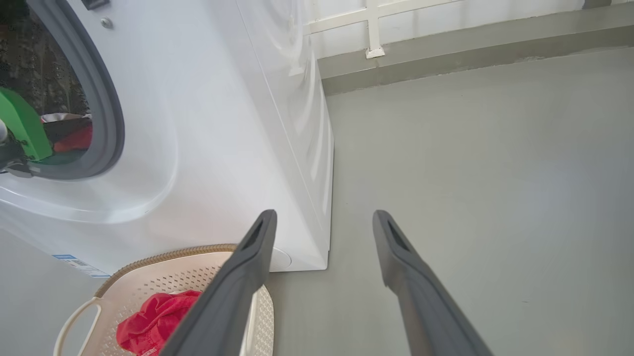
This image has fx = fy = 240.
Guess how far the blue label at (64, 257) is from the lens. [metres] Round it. roughly 0.51 m
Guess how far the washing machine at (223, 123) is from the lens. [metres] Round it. roughly 0.24 m
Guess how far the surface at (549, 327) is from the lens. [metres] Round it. roughly 0.34 m
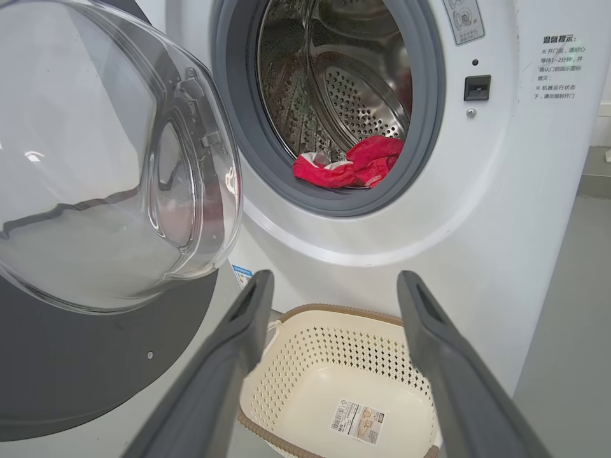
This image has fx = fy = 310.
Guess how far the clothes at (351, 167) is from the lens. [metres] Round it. roughly 0.51 m
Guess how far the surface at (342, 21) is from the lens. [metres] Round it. roughly 0.68 m
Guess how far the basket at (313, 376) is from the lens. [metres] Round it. roughly 0.59 m
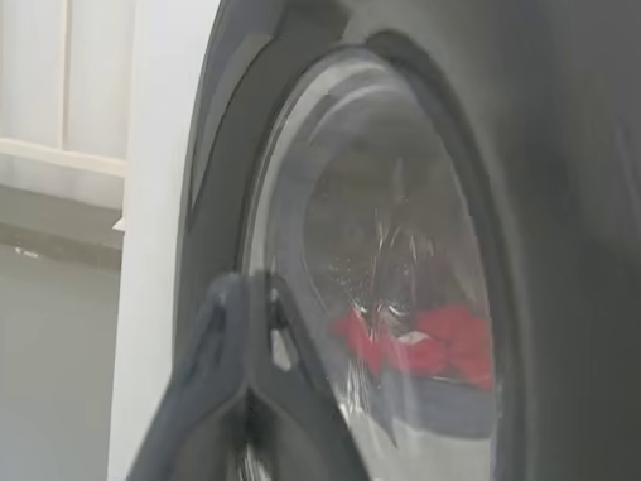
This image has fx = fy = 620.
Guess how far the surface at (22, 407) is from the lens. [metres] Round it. roughly 0.93 m
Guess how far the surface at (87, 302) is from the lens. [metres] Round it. roughly 1.27 m
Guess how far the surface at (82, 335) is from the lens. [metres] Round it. roughly 1.15 m
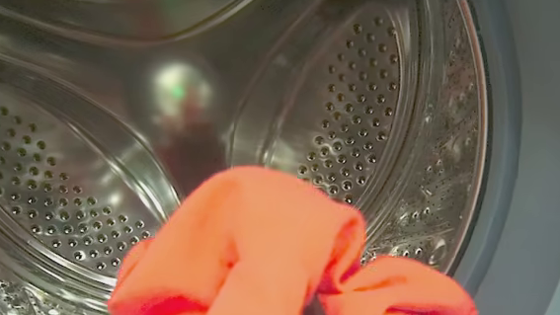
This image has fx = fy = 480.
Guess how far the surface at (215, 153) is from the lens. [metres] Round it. roughly 0.50 m
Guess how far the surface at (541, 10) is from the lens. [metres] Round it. roughly 0.15 m
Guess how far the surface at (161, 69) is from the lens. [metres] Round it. roughly 0.47 m
